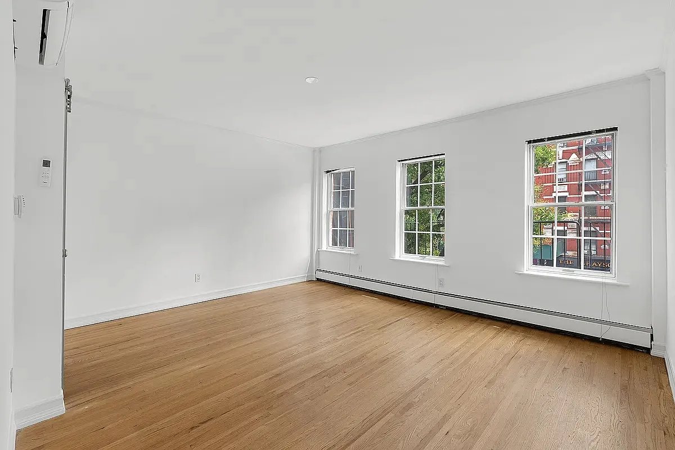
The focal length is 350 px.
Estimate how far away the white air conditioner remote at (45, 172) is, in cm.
219.1
